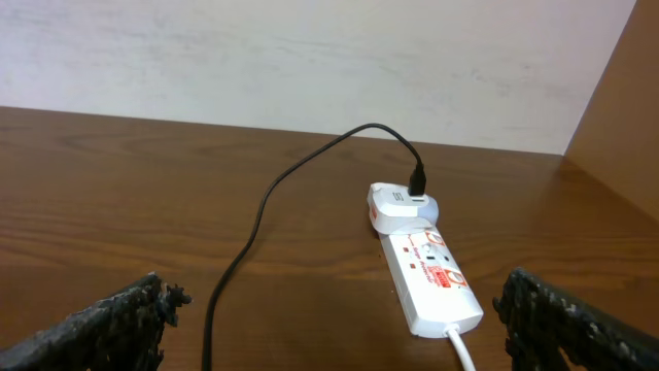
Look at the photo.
Input: If the socket were pushed to the right in the image, would it end up nearer the photo's centre?
Output: no
Input: Is the socket less or more of a hazard to an arm working on the right side of the view than to one on the left?
Output: more
